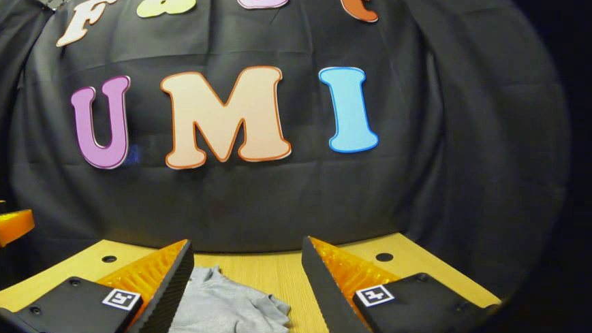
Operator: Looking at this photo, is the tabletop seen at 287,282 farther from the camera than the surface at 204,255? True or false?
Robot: false
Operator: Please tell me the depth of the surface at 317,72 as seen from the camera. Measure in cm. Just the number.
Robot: 62.4
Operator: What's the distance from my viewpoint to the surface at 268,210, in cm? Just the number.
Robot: 60.2
